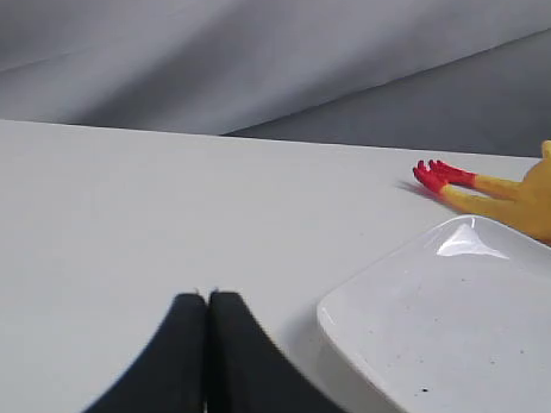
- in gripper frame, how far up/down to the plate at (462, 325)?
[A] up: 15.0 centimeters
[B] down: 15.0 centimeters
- [B]
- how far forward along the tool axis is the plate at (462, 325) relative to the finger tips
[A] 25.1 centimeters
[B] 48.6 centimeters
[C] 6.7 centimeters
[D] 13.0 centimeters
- [A]
